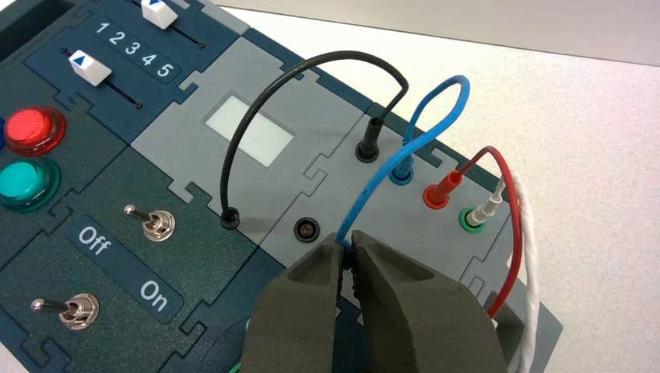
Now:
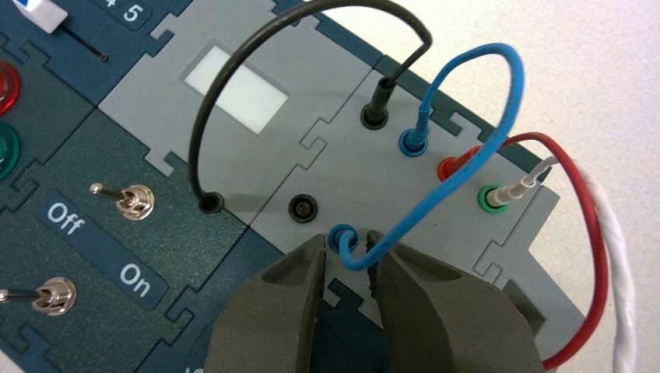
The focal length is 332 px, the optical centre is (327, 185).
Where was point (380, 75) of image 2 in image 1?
[371, 117]
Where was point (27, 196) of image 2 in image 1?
[62, 221]
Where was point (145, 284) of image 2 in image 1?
[162, 299]
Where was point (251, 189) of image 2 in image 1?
[260, 213]
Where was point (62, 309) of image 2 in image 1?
[84, 323]
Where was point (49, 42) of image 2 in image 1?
[94, 93]
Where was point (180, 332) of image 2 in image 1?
[193, 345]
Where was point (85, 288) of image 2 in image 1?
[106, 304]
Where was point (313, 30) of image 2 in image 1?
[314, 83]
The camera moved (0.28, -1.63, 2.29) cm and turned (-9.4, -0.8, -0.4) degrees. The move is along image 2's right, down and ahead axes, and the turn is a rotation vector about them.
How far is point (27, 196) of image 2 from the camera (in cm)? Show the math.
Match in image 1: (62, 221)
Lens distortion: small
Corrected for the turn = (62, 221) rotated by (9.4, 0.8, 0.4) degrees = (70, 164)
Shift in x = 70 - 27 = 43 px
Pixels from centre = 70 - 327 = -257 px
Depth = (focal length · move right - pixels from centre · move ahead) / shift = (332 · 0.28 - (-257) · 2.29) / 43 = (92.96 - (-588.53)) / 43 = 681.49 / 43 = 15.8 cm
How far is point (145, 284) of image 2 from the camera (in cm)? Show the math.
Match in image 1: (162, 299)
Lens distortion: small
Corrected for the turn = (162, 299) rotated by (9.4, 0.8, 0.4) degrees = (174, 239)
Shift in y = 239 - 284 = -45 px
Pixels from centre = 239 - 185 = 54 px
Depth = (focal length · move down - pixels from centre · move ahead) / shift = (332 · (-1.63) - 54 · 2.29) / (-45) = (-541.16 - 123.66) / (-45) = -664.82 / (-45) = 14.8 cm
